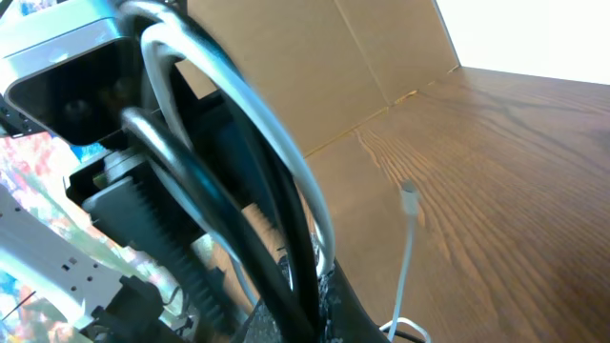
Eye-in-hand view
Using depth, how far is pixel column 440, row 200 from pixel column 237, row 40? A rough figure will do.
64cm
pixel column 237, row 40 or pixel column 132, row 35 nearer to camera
pixel column 132, row 35
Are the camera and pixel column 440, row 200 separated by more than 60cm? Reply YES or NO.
NO
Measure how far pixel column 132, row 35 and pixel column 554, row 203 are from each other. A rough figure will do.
44cm
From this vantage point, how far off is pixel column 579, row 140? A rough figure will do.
41cm
